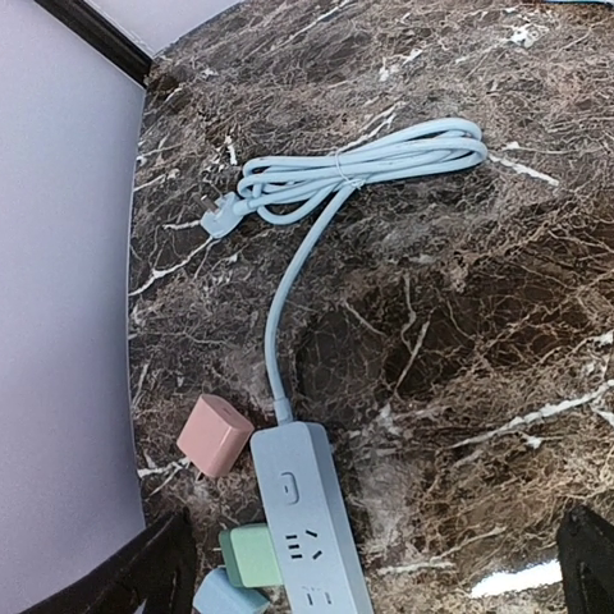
the pale blue power strip seen at (308, 513) side relative to gripper (left/right)	left
jaw tips to the pale blue power strip seen at (308, 513) forward along the tool axis (inches)	4.0
